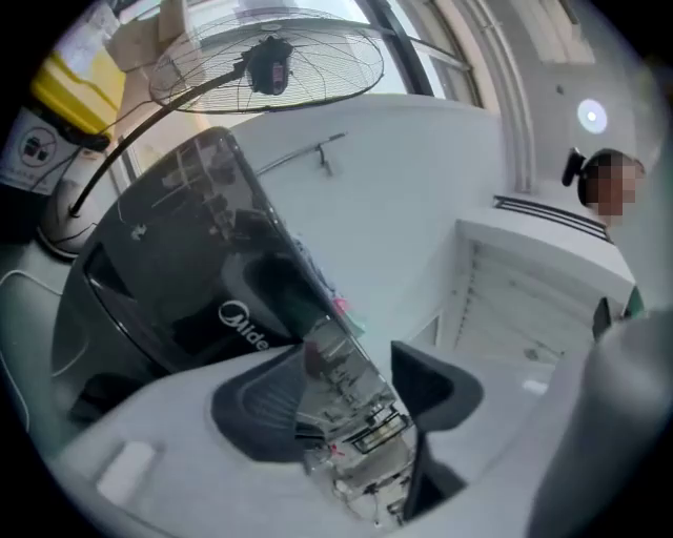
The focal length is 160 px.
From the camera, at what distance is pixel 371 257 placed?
1.090 m

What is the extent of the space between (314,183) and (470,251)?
192.2 cm

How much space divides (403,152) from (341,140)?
451mm

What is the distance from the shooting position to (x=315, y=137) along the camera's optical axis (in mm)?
644

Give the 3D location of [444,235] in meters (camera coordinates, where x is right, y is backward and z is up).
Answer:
(1.001, -1.394, 0.302)

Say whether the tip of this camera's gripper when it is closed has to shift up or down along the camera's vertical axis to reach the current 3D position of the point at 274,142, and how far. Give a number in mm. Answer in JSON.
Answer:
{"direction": "up", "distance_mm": 620}

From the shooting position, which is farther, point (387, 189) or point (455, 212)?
point (455, 212)

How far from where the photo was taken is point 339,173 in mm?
774

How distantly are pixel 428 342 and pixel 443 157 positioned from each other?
295.4cm

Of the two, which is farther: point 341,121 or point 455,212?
point 455,212

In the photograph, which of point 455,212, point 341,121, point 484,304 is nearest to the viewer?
point 341,121

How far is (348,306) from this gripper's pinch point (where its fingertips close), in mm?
418

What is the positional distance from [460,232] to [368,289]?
4.038 feet

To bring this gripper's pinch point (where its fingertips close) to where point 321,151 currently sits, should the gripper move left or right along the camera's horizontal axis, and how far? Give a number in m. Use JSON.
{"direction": "left", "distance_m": 0.112}

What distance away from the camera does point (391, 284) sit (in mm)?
1301

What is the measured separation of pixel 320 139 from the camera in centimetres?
65.2

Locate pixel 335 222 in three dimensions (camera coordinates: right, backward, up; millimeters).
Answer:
(-37, -876, 251)

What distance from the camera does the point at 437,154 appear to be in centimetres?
100.0

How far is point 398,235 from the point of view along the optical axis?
1119 mm

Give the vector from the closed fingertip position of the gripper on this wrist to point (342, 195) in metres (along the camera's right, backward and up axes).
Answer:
(-0.009, -0.721, 0.443)

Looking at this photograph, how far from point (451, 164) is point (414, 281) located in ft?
3.725

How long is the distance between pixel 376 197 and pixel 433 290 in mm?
1359

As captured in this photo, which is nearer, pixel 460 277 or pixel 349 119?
pixel 349 119

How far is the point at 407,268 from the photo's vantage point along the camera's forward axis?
1314 millimetres

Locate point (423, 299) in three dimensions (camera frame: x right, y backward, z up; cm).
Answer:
(91.6, -166.8, -38.2)

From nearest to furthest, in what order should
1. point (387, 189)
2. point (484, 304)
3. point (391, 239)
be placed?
1. point (387, 189)
2. point (391, 239)
3. point (484, 304)

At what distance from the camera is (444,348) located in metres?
2.835
